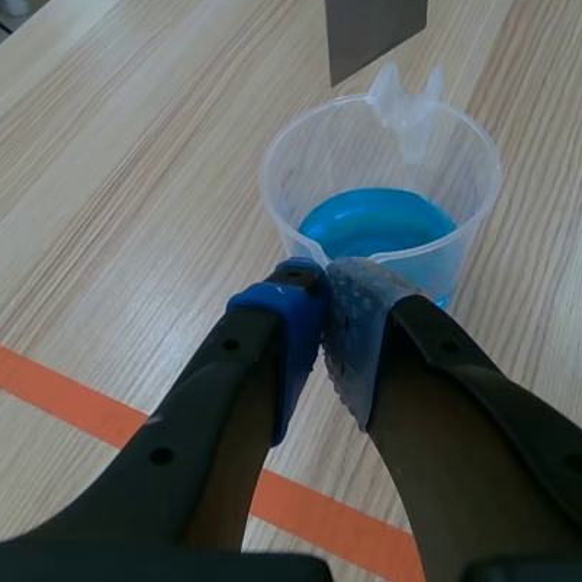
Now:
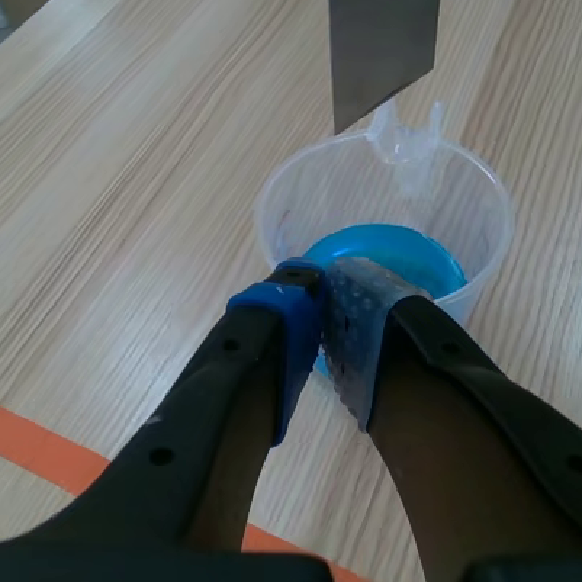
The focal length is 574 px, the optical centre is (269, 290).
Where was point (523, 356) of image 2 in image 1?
[516, 312]
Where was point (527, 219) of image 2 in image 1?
[526, 186]
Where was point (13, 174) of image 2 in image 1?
[36, 145]
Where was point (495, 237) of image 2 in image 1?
[484, 190]
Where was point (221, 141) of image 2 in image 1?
[233, 113]
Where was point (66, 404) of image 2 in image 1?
[84, 354]
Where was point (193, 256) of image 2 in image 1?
[205, 220]
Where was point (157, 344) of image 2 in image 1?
[170, 300]
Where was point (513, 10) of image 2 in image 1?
out of view
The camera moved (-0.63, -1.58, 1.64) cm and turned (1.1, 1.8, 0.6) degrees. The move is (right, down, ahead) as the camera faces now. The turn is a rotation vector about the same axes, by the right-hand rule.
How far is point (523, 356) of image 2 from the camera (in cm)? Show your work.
Match in image 1: (516, 312)
Lens distortion: small
Corrected for the turn = (516, 312) rotated by (-1.1, -1.8, -0.6) degrees = (495, 320)
Parallax in y = 320 - 356 = -36 px
Pixels from centre = 320 - 290 = 30 px
Depth = (focal length · move down - pixels from centre · move ahead) / parallax = (574 · (-1.58) - 30 · 1.64) / (-36) = (-906.92 - 49.2) / (-36) = -956.12 / (-36) = 26.6 cm
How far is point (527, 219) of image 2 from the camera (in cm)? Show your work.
Match in image 1: (526, 186)
Lens distortion: small
Corrected for the turn = (526, 186) rotated by (-1.1, -1.8, -0.6) degrees = (503, 196)
Parallax in x = 503 - 527 = -24 px
Pixels from centre = 503 - 269 = 234 px
Depth = (focal length · move right - pixels from centre · move ahead) / parallax = (574 · (-0.63) - 234 · 1.64) / (-24) = (-361.62 - 383.76) / (-24) = -745.38 / (-24) = 31.1 cm
